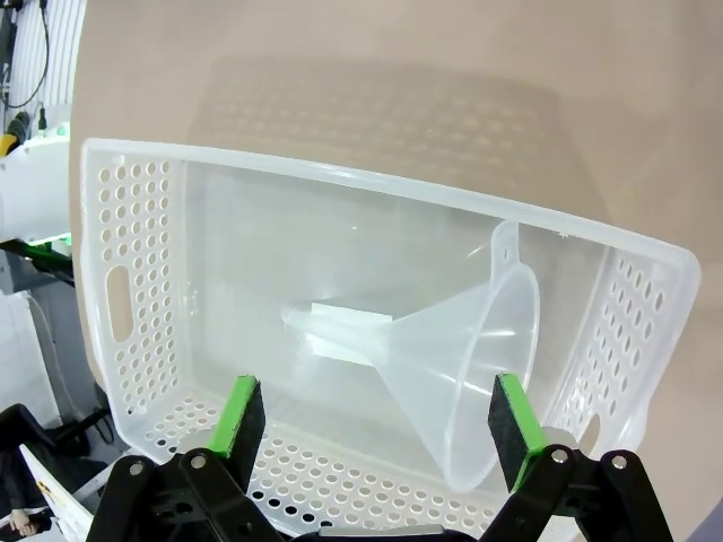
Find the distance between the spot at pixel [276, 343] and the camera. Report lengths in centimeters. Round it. 26 cm
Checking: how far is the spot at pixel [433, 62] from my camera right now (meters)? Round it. 0.18 m
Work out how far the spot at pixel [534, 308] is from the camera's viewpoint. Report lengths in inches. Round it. 8 in
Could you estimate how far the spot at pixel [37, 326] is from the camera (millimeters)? 1956 mm
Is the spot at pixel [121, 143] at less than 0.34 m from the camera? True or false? True
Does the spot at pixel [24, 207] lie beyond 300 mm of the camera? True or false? True
